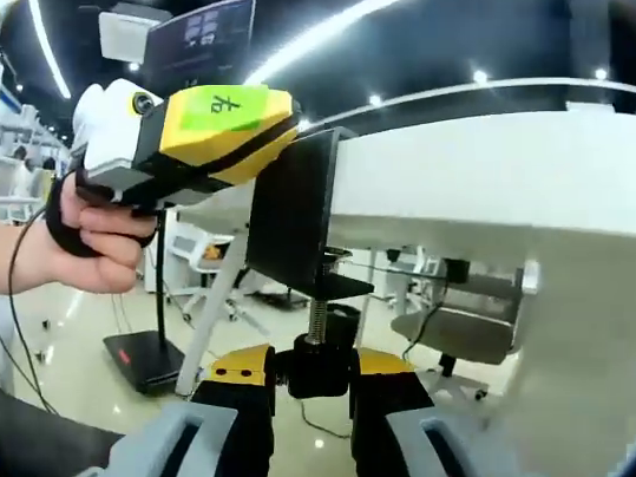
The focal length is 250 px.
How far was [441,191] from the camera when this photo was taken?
0.164 feet

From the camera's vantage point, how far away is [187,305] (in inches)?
60.16

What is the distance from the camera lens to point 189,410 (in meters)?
0.054

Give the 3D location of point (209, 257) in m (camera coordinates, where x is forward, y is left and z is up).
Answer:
(1.566, 0.730, -0.136)

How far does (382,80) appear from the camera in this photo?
112.38 inches

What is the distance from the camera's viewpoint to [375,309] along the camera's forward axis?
2.577 m

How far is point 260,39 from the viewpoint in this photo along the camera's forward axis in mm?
2355

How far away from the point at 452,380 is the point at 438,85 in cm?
335.8

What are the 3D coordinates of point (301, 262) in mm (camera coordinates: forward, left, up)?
(78, 5, -8)

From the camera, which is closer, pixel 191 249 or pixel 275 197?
pixel 275 197

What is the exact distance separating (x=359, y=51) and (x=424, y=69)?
85.0 centimetres

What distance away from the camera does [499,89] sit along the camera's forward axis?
2.172 meters

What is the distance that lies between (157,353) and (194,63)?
1257 mm

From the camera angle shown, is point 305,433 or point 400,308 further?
point 400,308

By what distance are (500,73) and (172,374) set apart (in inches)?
155.11

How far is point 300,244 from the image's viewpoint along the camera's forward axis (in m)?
0.080

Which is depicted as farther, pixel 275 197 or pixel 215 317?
pixel 215 317

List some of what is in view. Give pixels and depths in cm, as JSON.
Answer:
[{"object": "black knob", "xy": [323, 363], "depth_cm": 9.9}, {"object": "black clamp fixture", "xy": [294, 221], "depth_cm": 8.3}, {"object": "white desk", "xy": [494, 180], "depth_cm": 4.1}]
